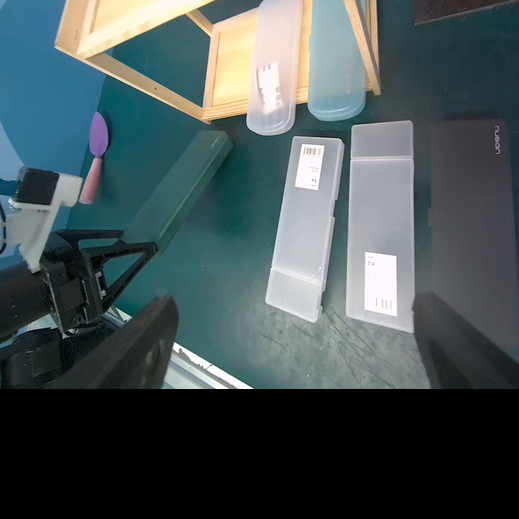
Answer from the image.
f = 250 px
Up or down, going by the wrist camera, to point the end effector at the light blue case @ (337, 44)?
up
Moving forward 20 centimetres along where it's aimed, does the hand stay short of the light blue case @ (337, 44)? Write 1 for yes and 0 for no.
1
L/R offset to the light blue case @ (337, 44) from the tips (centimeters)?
right: 6.3
